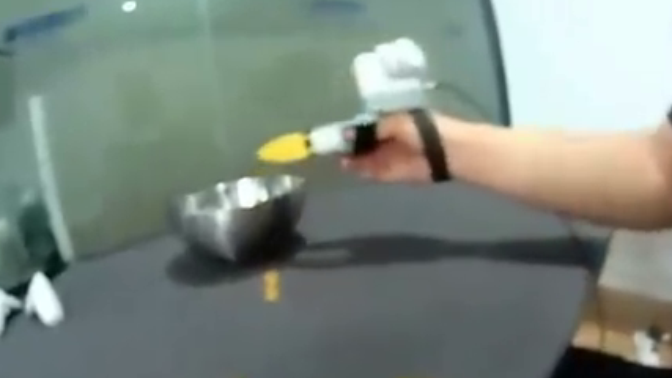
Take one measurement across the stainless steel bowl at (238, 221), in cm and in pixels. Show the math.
True size ≈ 16.3 cm
Edge pixels: (179, 234), (302, 207)
Size in the image = √((302 - 179)² + (234 - 207)²) = 126 px
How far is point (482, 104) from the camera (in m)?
1.356
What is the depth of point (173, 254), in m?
0.517
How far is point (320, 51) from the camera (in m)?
0.840
